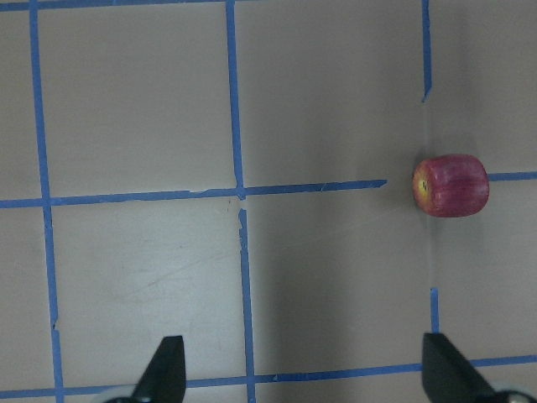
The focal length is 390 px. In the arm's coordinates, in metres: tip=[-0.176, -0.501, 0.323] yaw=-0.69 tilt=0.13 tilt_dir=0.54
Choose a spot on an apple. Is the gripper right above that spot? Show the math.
Apple: at (450, 184)
Spot straight below the gripper: (272, 251)
Gap right in the picture ~ 0.193 m
Gap up in the picture ~ 0.077 m
Picture right, in the arm's axes = (cos(yaw), sin(yaw)) = (cos(-0.69), sin(-0.69)) = (0.771, -0.637)
Picture up, in the arm's axes = (-sin(yaw), cos(yaw)) = (0.637, 0.771)
Move = gap right * picture right + gap up * picture up = 0.193 * (0.771, -0.637) + 0.077 * (0.637, 0.771) = (0.198, -0.064) m
New position = tip + move = (-0.176, -0.501) + (0.198, -0.064) = (0.022, -0.565) m
Length of the move = sqrt(0.198**2 + (-0.064)**2) = 0.208 m
Lined up (within 0.02 m)? 0.208 >= 0.02, so no
